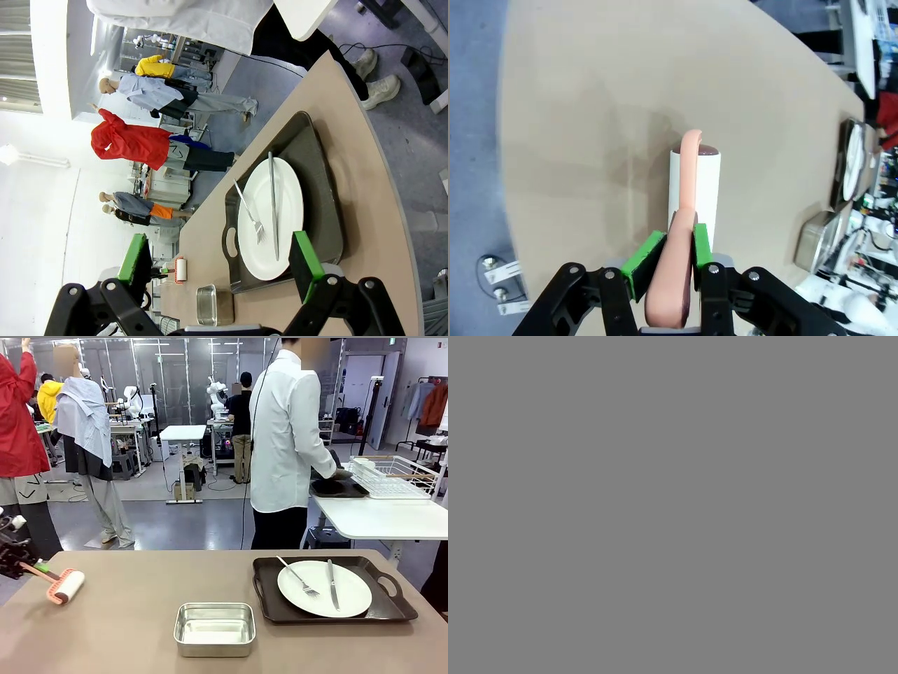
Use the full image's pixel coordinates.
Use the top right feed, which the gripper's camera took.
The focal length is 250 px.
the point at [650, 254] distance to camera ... 0.126 m
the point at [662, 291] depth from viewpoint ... 0.103 m
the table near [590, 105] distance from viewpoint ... 0.175 m
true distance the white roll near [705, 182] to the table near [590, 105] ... 0.107 m
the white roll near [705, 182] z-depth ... 0.203 m
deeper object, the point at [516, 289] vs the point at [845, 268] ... the point at [845, 268]
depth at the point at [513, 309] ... 0.803 m
